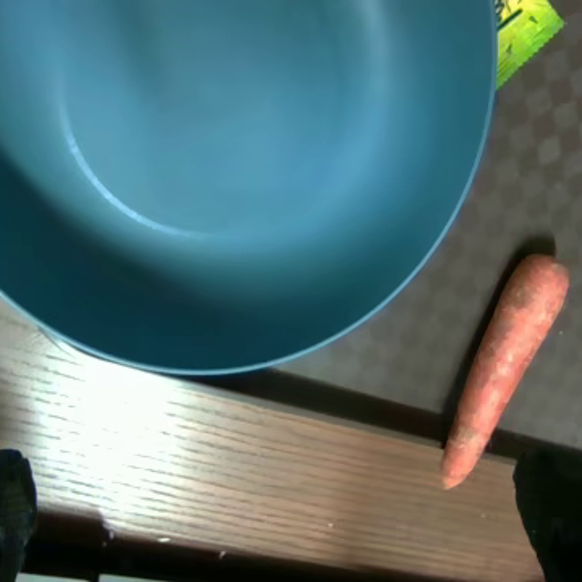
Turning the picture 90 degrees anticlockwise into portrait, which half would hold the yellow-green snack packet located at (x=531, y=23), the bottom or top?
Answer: top
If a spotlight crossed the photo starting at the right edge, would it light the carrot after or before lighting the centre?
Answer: before
